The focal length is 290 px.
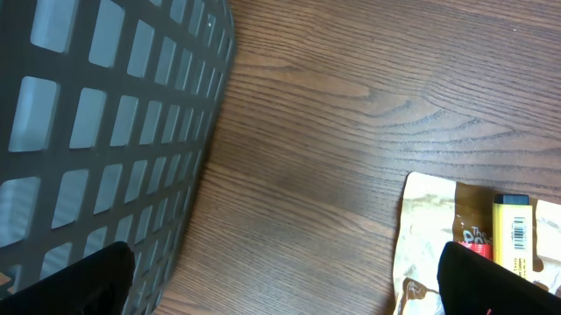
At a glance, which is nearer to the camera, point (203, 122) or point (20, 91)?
point (20, 91)

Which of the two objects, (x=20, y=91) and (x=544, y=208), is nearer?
(x=20, y=91)

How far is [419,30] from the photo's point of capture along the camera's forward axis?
0.264 m

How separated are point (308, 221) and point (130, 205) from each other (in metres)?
0.176

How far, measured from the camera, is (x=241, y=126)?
30.0 centimetres

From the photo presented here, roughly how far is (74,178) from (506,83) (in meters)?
0.327

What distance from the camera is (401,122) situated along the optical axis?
27.1 cm

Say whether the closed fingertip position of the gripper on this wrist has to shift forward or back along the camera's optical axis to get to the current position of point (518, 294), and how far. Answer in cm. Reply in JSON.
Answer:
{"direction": "back", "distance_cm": 3.3}

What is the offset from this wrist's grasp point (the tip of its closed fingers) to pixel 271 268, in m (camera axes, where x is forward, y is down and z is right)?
(0.209, 0.084, -0.011)

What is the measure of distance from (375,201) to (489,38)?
18.0cm

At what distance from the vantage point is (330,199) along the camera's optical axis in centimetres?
28.8

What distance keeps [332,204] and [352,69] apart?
135 millimetres

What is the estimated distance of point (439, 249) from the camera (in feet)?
0.818

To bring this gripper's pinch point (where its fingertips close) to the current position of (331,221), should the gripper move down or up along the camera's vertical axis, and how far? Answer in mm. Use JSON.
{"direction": "down", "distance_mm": 31}

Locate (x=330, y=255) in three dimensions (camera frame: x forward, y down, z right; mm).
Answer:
(292, 100, 49)

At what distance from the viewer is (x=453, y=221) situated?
250mm

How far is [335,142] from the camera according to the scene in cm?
28.3

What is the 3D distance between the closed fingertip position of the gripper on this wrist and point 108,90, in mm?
99

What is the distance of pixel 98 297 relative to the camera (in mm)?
79

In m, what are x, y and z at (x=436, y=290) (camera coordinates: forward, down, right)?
(0.087, 0.041, 0.048)

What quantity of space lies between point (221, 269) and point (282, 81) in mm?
213

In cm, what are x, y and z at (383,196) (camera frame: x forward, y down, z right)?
(27.8, 3.7, 9.9)

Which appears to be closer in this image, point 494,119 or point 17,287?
point 17,287

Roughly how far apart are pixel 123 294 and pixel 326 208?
0.221m

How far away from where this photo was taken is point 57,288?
64 mm
